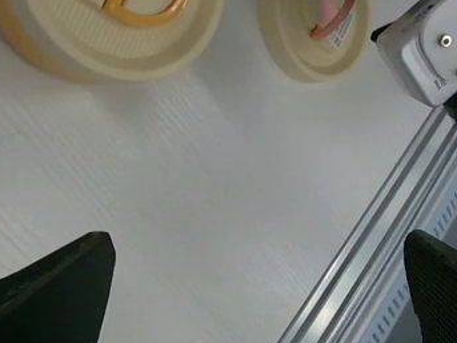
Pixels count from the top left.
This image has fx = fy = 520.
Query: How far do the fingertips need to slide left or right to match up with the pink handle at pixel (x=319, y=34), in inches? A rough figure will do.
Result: The lateral offset of the pink handle at pixel (x=319, y=34) from the gripper fingertips is 2in right.
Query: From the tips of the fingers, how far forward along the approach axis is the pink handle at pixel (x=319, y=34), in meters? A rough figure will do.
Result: The forward offset of the pink handle at pixel (x=319, y=34) from the gripper's fingertips along the gripper's pointing direction is 0.27m.
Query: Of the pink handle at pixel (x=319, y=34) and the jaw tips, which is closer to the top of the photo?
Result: The pink handle at pixel (x=319, y=34) is nearer the top of the photo than the jaw tips.
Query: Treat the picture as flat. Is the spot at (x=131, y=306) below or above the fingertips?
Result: In the picture, the spot at (x=131, y=306) is below the fingertips.
